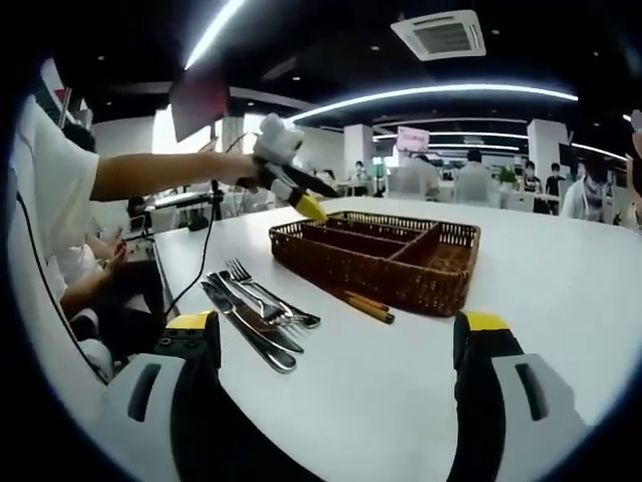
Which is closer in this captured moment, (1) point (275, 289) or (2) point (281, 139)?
(1) point (275, 289)

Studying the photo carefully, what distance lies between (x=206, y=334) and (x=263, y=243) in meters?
0.419

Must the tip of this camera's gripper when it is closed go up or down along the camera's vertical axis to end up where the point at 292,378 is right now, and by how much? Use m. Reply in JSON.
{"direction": "down", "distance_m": 0.068}

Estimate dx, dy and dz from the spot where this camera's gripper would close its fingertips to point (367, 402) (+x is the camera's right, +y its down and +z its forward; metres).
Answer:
(0.014, 0.073, -0.017)

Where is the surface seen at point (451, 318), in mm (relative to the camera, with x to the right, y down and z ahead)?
(133, 106, 192)

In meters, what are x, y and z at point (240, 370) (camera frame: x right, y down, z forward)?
(-0.078, 0.125, 0.136)

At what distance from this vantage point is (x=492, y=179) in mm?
1763

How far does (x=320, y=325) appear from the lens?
0.204 m

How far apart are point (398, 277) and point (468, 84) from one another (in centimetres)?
339.4

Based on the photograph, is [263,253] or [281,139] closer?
[281,139]

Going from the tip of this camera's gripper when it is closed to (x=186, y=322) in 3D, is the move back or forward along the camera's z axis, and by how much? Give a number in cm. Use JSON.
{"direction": "back", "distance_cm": 5.0}

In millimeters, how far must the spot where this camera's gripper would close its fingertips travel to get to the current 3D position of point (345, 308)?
116

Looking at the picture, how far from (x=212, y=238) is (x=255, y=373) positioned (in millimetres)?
485

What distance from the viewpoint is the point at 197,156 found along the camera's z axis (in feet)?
0.945

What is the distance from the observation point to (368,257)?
247 millimetres

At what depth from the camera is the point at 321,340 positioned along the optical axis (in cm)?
18.1

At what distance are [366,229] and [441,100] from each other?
13.528ft

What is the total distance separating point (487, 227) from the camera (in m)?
0.548

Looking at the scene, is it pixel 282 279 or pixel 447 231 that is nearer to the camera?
pixel 282 279

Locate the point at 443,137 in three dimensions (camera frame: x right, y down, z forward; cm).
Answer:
(255.9, -198.3, 411.6)

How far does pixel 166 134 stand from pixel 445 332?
4356 millimetres

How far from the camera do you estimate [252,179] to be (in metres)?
0.345

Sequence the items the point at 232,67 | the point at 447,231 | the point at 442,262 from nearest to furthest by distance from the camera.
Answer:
the point at 442,262 < the point at 447,231 < the point at 232,67

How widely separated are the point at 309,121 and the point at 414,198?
3.800m

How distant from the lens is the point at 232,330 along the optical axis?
0.186m

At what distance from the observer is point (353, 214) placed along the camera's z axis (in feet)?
1.824

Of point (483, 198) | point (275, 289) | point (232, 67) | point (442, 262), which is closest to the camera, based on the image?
point (275, 289)
